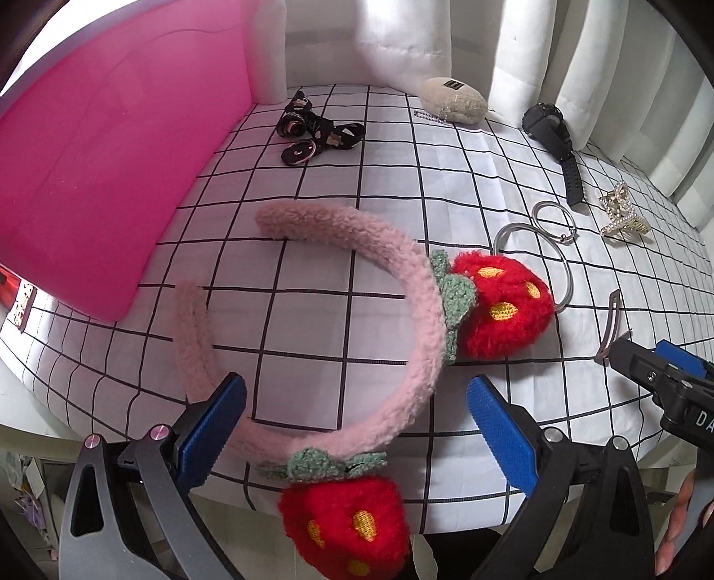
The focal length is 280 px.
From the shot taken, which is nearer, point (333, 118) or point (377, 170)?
point (377, 170)

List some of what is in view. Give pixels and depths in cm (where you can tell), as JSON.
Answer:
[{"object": "pink box", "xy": [109, 155]}, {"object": "fluffy pink headband", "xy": [379, 249], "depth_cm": 15.5}, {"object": "black scrunchie", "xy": [311, 127], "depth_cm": 22.4}]

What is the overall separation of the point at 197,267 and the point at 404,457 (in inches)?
7.06

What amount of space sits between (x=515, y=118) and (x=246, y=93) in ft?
1.07

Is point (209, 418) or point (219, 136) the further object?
point (219, 136)

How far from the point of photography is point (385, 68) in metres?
0.26

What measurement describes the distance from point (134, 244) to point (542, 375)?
294mm

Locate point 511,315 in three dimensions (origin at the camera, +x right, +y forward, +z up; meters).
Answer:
(0.074, 0.117, -0.012)

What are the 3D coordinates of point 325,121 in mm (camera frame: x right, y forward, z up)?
(-29, 218, 154)

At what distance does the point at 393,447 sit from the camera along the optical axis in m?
0.12

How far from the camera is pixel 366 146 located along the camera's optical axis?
0.740 feet

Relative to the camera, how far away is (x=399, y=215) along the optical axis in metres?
0.19

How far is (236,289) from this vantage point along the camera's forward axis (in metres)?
0.17

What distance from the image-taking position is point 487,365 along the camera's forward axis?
0.461 feet

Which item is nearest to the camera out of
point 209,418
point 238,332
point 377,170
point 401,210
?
point 209,418

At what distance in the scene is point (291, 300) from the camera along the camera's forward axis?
0.16 m

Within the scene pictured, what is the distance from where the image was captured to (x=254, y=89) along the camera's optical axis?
10.12 inches

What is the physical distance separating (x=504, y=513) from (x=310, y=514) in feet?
0.35
